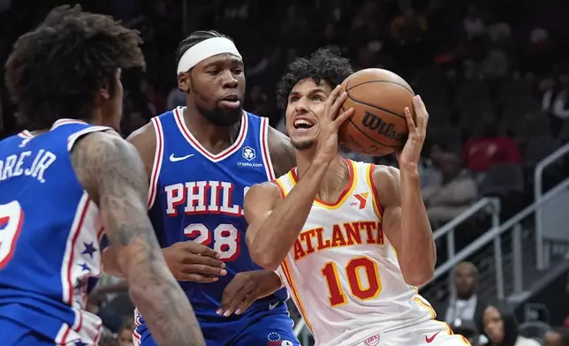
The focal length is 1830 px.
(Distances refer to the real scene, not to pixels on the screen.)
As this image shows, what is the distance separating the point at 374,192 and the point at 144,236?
2.58m

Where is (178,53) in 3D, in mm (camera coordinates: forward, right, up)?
(9375, -540, 612)

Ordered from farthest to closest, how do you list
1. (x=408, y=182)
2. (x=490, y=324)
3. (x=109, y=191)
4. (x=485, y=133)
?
(x=485, y=133) > (x=490, y=324) > (x=408, y=182) > (x=109, y=191)

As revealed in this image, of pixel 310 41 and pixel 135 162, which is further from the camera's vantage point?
pixel 310 41

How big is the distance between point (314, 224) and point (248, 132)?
1407 millimetres

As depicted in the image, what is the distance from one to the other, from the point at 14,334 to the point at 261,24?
80.3ft

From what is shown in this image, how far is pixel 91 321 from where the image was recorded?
5623mm

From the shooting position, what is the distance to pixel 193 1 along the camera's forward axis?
29.7 meters

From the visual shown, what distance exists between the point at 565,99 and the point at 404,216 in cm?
1693

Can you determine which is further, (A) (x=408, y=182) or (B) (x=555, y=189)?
(B) (x=555, y=189)

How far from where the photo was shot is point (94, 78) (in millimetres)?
5816

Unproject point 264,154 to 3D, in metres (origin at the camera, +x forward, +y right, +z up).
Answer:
(9.06, -0.10, 0.09)

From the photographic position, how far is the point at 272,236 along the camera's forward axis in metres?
7.44

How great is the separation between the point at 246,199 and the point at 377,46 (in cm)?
1952

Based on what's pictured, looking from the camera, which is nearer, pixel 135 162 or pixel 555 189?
pixel 135 162

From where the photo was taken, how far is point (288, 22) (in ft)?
94.8

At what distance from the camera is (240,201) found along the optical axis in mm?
8728

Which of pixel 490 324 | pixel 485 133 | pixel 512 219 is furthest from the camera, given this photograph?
pixel 485 133

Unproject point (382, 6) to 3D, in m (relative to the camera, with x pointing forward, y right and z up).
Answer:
(28.83, 1.53, 2.62)

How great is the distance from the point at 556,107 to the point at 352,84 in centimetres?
1676

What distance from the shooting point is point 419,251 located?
24.3ft

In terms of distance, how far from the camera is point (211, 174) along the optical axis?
8.79 m

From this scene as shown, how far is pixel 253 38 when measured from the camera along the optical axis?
28806 mm
